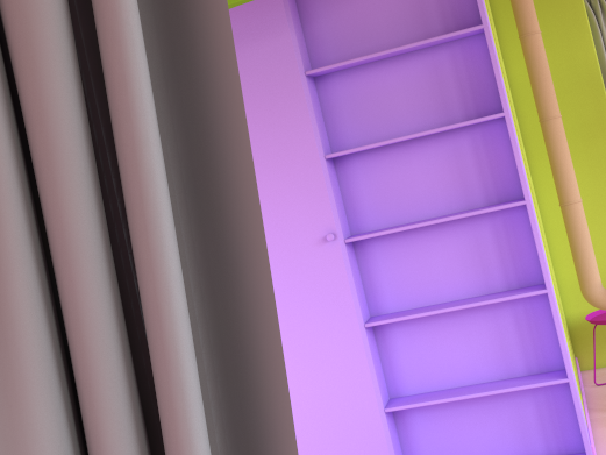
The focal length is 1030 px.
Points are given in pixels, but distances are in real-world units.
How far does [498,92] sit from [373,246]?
109 centimetres

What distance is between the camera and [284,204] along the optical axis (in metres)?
5.69

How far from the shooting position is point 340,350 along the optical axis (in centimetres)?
569

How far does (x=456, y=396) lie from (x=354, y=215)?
1125mm

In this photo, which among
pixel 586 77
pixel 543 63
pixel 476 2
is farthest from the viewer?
pixel 586 77

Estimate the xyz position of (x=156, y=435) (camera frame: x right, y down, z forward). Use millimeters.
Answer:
(-171, 242, 1208)

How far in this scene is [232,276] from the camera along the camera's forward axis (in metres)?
1.11

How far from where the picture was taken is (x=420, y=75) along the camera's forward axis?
5.71 m

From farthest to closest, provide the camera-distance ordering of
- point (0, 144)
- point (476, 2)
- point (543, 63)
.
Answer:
1. point (543, 63)
2. point (476, 2)
3. point (0, 144)

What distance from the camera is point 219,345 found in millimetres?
1150

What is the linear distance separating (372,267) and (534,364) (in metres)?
1.01

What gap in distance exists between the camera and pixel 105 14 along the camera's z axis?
3.29ft

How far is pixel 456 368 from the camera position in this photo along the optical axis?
582cm

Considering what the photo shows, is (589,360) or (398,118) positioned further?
(589,360)

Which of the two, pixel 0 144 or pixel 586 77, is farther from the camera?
pixel 586 77

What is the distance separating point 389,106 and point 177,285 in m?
4.85

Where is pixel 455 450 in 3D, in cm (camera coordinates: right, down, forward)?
(84, 123, 586)

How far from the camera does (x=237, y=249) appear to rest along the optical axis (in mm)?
1087

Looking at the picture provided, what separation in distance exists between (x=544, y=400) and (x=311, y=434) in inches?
50.3

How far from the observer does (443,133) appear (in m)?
5.72

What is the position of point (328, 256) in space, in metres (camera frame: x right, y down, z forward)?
(0.14, 0.16, 5.66)

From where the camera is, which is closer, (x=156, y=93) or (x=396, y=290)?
(x=156, y=93)

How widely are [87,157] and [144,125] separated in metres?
0.08
